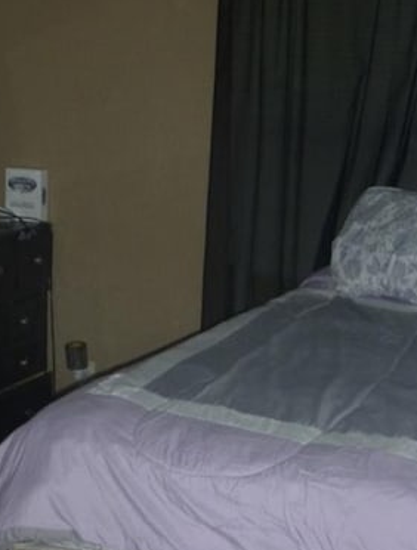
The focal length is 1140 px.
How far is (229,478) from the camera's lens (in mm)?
2200

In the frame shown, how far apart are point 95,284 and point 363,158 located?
1214 mm

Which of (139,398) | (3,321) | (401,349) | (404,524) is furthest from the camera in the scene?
(3,321)

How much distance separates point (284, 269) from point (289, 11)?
0.91 meters

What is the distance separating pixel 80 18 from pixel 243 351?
6.46ft

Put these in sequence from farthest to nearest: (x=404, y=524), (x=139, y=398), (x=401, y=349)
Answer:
(x=401, y=349) > (x=139, y=398) > (x=404, y=524)

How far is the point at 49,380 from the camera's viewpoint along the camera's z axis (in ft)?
14.5

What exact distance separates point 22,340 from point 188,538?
2093 millimetres

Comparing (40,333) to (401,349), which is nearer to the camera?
(401,349)

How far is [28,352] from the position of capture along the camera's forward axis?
4.25 m

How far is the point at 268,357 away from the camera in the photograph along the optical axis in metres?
2.87

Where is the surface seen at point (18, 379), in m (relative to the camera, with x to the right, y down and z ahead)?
(-0.71, 0.39, 4.21)

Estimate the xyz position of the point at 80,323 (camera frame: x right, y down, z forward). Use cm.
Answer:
(-52, 19, 458)

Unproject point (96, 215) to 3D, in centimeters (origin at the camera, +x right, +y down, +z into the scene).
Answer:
(-44, -24, 447)

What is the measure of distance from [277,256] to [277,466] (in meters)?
1.96

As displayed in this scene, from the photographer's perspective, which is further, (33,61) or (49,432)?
(33,61)

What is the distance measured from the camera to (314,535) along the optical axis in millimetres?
2123

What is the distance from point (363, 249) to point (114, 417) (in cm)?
138

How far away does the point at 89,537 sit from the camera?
231cm

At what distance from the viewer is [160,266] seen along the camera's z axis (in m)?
4.41

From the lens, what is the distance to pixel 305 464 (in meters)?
2.19

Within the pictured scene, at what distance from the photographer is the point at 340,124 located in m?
3.99

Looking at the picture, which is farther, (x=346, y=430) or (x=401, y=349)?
(x=401, y=349)
